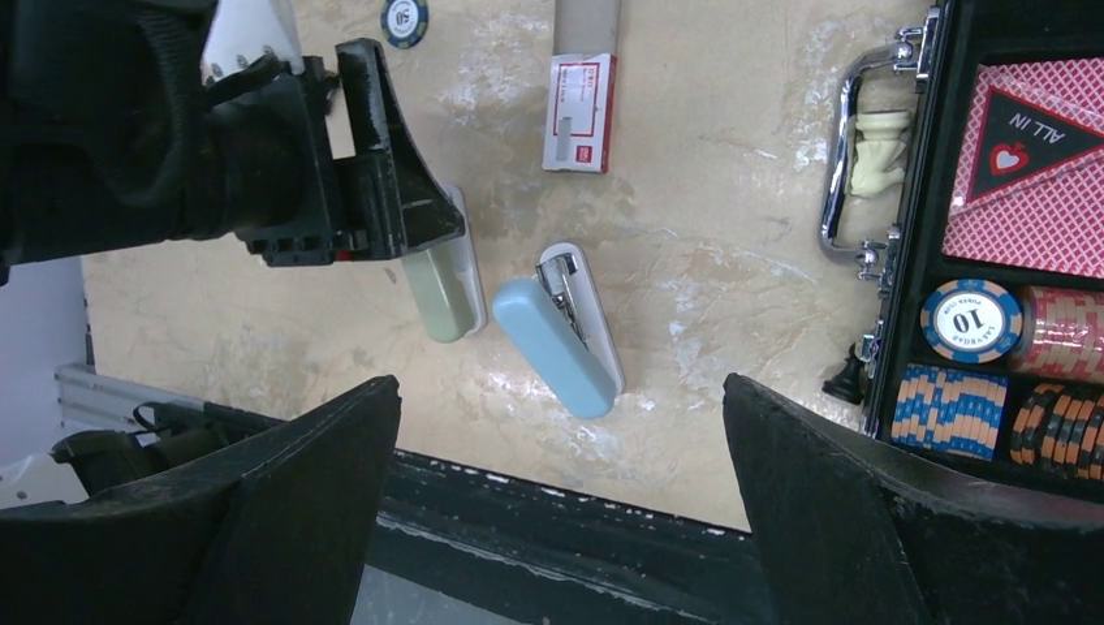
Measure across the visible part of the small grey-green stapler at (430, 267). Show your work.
Real size ≈ 4.9 cm
Edges: (405, 272), (474, 259)
Size in the image = √((474 - 405)² + (272 - 259)²) = 70 px
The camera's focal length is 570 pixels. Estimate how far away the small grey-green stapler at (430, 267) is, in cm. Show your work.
Distance from the camera = focal length × real size / size in the image = 570 × 4.9 / 70 = 39.9 cm
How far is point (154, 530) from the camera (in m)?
0.06
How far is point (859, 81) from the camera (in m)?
0.28
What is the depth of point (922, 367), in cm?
26.5
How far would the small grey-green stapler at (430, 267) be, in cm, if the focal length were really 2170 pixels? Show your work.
Distance from the camera = focal length × real size / size in the image = 2170 × 4.9 / 70 = 151.9 cm
